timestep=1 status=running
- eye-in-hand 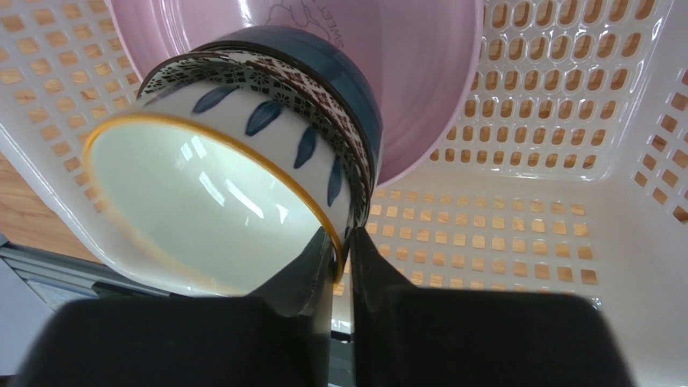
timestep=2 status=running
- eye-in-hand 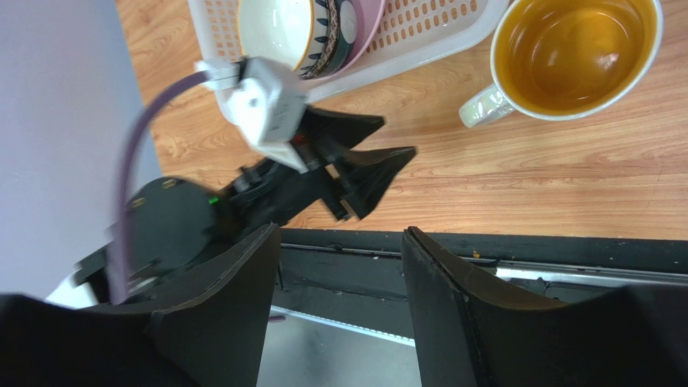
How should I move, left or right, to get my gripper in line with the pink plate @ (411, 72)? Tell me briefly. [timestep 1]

Right, I think.

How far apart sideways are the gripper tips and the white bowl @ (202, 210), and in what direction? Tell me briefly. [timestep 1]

7 cm to the left, roughly.

